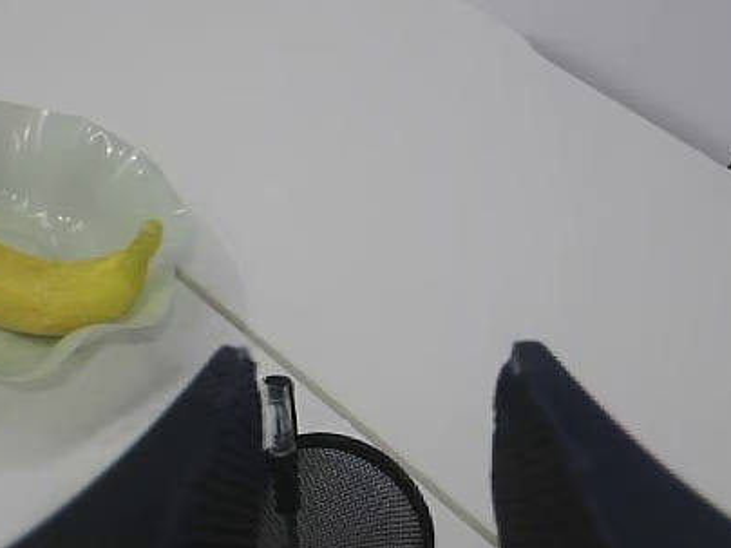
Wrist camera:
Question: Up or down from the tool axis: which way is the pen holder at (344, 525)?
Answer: down

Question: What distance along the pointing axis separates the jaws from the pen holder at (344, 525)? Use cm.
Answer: 20.6

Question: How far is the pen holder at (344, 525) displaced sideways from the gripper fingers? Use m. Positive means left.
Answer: 0.011

